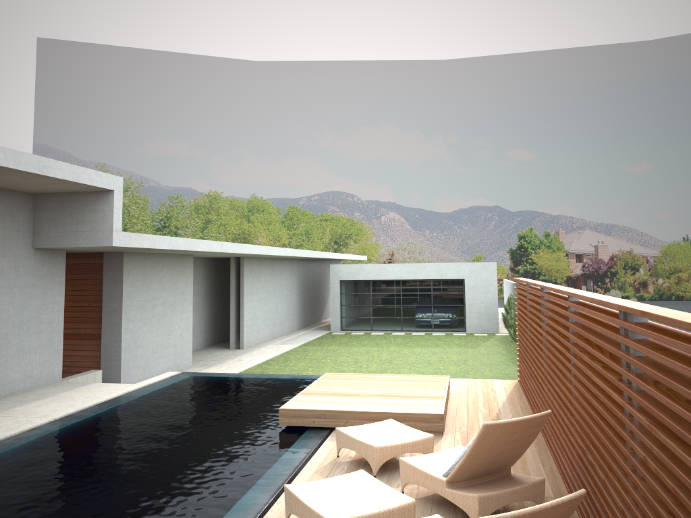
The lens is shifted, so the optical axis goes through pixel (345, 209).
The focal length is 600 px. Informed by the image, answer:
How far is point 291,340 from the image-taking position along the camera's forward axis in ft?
71.2

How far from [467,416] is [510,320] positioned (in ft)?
44.4

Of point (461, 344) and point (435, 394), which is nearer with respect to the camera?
point (435, 394)

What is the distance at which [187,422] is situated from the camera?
303 inches

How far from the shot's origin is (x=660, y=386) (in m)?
2.73

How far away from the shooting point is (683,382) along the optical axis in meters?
2.38

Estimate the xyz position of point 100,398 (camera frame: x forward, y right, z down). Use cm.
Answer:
(914, -375, 291)

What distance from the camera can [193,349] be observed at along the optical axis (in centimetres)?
1897

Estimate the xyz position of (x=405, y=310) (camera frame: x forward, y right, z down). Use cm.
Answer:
(2438, 247, 416)

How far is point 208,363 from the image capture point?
16377 millimetres

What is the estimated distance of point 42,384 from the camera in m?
10.1

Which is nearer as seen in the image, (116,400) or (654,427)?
(654,427)

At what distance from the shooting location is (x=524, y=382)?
9011 millimetres

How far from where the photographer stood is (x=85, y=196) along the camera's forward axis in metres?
9.89

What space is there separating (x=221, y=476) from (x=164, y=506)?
30.3 inches

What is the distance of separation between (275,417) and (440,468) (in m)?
3.40

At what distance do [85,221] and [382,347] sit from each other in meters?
11.9

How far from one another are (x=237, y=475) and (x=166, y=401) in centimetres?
366

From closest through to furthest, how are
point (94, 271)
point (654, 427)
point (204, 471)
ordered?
1. point (654, 427)
2. point (204, 471)
3. point (94, 271)

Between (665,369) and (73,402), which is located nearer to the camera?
(665,369)

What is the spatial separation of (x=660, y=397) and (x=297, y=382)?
8302 millimetres

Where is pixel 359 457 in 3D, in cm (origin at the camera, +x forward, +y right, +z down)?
(615, 14, 257)

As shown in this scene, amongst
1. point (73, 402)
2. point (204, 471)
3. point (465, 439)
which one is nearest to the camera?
point (204, 471)
